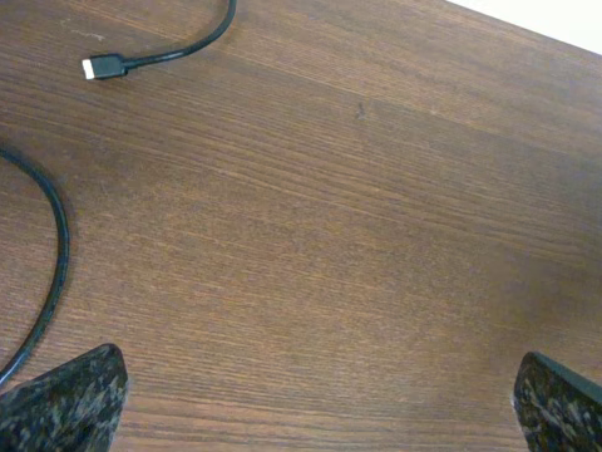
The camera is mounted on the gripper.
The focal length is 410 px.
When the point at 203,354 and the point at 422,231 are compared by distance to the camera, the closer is the point at 203,354.
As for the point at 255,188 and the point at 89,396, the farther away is the point at 255,188.
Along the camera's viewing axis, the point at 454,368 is 26.5 cm out.
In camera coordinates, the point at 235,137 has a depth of 29.8 cm.
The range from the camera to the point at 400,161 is 31.6 cm.
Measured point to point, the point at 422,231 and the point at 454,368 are 9.8 cm apart.
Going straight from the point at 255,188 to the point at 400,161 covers 11.7 cm.
